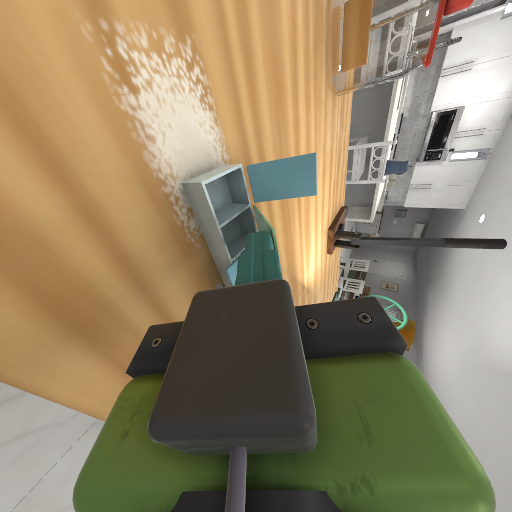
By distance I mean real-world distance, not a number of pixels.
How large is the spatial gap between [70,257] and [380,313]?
157mm

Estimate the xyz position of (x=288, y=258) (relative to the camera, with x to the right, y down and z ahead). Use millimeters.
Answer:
(65, 5, 366)

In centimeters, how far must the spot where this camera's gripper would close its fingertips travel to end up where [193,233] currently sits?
6.5

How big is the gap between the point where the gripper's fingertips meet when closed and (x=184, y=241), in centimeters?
6.9

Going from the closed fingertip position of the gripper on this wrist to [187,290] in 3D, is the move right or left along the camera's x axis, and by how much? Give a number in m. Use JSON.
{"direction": "left", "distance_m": 0.071}

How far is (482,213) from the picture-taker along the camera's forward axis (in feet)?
10.25

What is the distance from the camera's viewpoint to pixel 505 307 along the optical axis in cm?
213.4

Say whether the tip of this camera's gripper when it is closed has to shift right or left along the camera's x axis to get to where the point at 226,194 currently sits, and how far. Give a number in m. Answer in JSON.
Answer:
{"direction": "left", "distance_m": 0.035}

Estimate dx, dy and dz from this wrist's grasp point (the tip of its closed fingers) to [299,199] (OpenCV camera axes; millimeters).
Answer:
(81, -101, 198)

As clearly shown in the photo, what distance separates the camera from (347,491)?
3.6cm

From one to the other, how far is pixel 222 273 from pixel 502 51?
5.28 m

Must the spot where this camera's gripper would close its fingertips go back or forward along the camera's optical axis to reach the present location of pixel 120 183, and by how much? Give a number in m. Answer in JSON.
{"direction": "back", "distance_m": 0.040}

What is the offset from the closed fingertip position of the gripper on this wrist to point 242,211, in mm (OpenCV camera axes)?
(-18, -35, 25)

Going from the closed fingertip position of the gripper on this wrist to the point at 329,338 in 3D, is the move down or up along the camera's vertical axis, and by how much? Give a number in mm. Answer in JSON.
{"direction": "down", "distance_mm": 36}

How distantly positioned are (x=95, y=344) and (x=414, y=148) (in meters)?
5.72

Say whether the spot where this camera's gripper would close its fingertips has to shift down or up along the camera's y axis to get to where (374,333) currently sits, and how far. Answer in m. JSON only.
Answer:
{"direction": "down", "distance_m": 0.034}

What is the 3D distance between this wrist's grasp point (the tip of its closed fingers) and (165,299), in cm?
9.6

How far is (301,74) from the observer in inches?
10.87

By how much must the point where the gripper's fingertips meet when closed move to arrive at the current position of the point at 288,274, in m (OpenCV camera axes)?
(0.064, 0.048, 0.223)

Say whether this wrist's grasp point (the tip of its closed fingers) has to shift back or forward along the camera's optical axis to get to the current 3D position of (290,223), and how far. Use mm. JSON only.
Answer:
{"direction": "forward", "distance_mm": 185}
